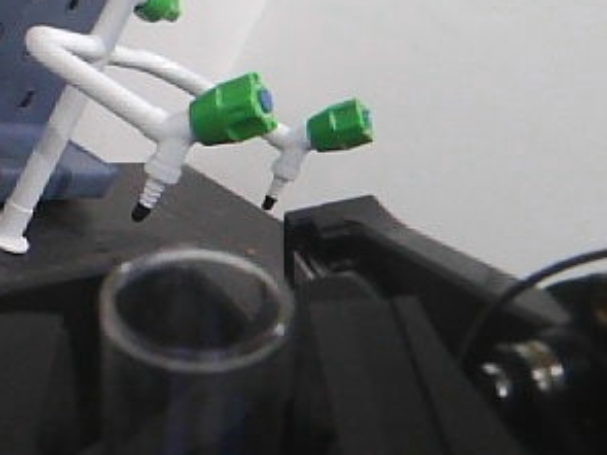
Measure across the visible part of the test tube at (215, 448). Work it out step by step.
True size ≈ 1.8 cm
Endpoints: (103, 448), (278, 448)
Size in the image = 278 - 103 = 175 px
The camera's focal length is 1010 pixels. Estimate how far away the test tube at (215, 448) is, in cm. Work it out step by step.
Distance from the camera = focal length * true size / size in the image = 1010 * 1.8 / 175 = 10.4 cm
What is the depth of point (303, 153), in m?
0.878
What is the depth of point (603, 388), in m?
0.135
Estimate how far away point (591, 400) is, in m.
0.142
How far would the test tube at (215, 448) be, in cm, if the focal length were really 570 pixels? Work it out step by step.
Distance from the camera = focal length * true size / size in the image = 570 * 1.8 / 175 = 5.9 cm
